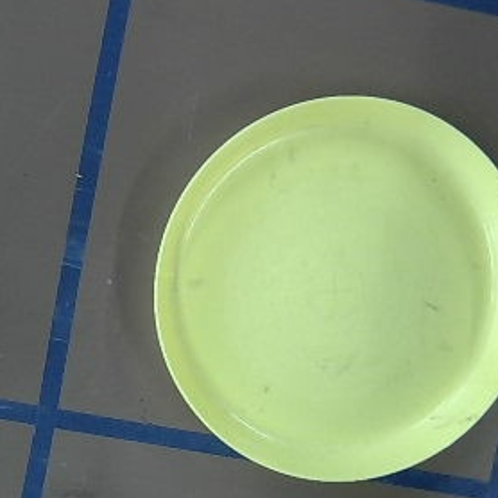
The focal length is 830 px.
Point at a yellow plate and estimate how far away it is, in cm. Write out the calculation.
Location: (344, 267)
Edges: (343, 97), (343, 479)
Apparent size = 479 - 97 = 382 px
Real size ~ 18.5 cm
Distance = focal length * real size / apparent size = 830 * 18.5 / 382 = 40.2 cm
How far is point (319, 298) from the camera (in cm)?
41.2
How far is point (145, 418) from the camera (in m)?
0.417
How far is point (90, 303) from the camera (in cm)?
40.8
